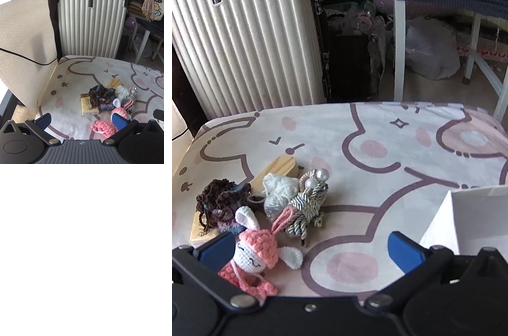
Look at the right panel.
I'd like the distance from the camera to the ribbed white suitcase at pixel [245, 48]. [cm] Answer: 44.1 cm
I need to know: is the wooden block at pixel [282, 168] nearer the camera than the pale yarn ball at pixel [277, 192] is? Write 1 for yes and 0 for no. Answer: 0
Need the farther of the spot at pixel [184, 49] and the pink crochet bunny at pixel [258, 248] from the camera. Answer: the spot at pixel [184, 49]
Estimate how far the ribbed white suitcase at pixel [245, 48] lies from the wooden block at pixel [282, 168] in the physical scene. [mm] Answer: 299 mm
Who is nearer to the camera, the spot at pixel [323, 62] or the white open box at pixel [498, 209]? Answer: the white open box at pixel [498, 209]
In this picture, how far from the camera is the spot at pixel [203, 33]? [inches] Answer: 15.9 in
